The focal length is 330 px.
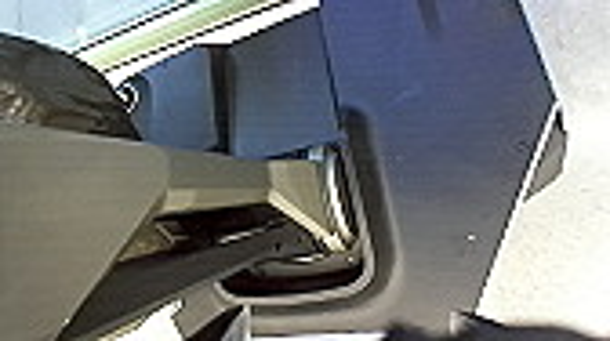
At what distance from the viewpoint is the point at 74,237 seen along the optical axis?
124 millimetres

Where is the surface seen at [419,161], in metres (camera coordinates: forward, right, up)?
(0.362, 0.127, 0.010)

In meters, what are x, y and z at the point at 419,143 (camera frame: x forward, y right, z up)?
(0.365, 0.128, 0.030)

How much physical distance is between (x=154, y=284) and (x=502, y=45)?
39.7cm

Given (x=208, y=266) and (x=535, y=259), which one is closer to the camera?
(x=208, y=266)

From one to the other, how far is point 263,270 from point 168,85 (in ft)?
1.106

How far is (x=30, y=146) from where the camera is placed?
11.9 centimetres

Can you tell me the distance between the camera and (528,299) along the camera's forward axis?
0.580 m

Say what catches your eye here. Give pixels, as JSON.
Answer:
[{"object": "bag", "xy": [56, 85]}]

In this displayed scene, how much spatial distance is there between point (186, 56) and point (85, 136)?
0.439 m

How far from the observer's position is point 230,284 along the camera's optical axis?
42.9cm

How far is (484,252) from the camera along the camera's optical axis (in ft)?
1.093

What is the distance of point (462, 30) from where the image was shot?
0.371 m

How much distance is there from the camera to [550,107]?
0.332 meters

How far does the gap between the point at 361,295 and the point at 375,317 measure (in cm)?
3.1

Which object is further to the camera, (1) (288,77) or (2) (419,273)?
(1) (288,77)

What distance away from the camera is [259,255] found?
24.5 centimetres

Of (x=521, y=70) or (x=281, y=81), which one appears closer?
(x=521, y=70)
